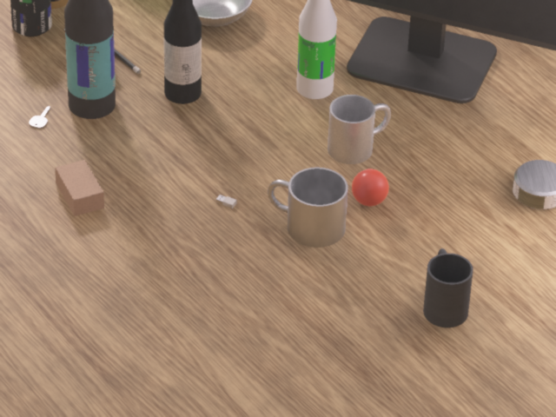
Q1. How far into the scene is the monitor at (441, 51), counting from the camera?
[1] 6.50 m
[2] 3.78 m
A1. 2

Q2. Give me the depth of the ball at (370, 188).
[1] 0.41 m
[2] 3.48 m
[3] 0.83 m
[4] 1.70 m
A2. 2

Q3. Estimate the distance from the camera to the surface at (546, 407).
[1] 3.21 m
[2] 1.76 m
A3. 1

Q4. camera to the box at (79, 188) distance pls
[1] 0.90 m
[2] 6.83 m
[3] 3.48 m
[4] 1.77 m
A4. 3

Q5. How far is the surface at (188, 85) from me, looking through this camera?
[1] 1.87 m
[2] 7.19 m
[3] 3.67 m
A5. 3

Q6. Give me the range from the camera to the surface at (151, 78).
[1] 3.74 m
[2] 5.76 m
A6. 1

